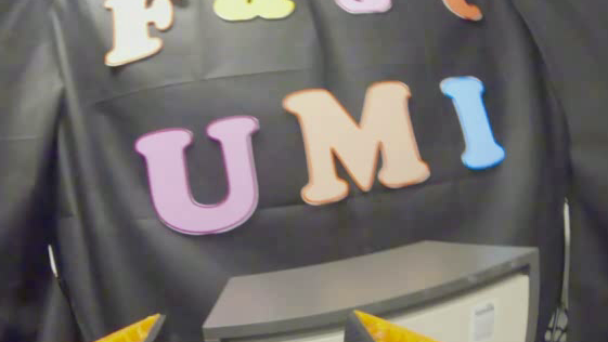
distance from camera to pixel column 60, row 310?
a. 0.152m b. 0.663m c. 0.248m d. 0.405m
b.
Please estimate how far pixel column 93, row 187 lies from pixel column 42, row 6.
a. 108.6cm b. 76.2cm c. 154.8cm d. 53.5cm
b.
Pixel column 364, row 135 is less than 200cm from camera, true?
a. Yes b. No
a.
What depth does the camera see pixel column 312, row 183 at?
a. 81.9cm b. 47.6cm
a.
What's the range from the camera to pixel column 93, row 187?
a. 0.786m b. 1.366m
a.
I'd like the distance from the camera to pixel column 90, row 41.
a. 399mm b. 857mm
b.
